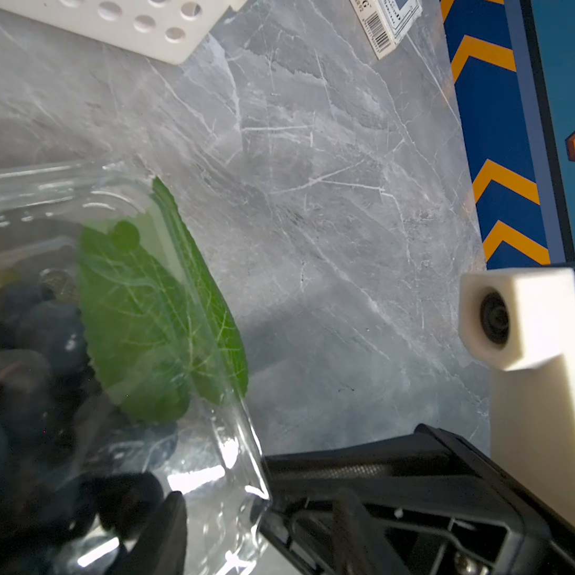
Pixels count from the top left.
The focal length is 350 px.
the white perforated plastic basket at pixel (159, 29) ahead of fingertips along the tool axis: 132 millimetres
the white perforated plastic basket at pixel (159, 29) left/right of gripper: Left
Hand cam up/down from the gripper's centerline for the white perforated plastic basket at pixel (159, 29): Up
